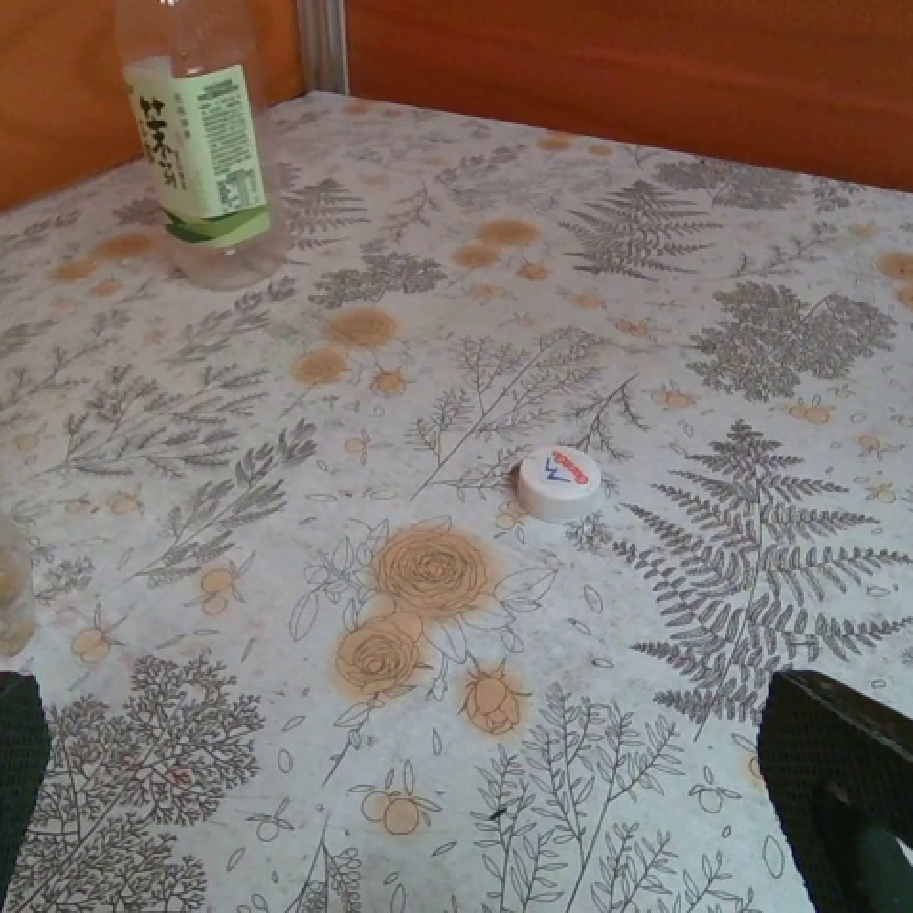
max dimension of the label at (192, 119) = 3.4 inches
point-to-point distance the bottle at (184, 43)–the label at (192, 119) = 1.3 inches
